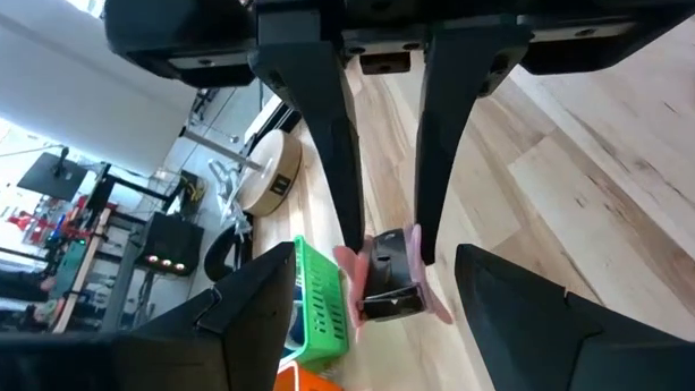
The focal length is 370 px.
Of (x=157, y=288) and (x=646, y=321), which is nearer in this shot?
(x=646, y=321)

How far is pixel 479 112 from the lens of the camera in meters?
0.320

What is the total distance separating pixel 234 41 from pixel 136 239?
3768 millimetres

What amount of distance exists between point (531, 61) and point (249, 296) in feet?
0.480

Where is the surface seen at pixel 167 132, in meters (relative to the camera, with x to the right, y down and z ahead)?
(-0.220, -0.077, 0.448)

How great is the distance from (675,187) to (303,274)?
0.265 m

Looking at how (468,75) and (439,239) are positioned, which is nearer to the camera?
(468,75)

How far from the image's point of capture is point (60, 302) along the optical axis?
2.901 m

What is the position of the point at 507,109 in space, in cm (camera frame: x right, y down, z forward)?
(13.0, -7.0, 29.7)

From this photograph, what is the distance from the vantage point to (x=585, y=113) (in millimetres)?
246

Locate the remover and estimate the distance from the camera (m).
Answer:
(388, 275), 0.106 m

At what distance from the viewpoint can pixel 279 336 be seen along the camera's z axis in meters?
0.082

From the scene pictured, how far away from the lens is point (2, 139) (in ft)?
11.926

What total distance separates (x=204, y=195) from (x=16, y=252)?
165.0 cm

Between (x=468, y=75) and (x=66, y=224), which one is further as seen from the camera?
(x=66, y=224)

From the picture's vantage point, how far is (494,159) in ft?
0.946

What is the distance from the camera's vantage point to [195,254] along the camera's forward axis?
3.391 m

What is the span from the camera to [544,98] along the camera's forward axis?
0.275 meters
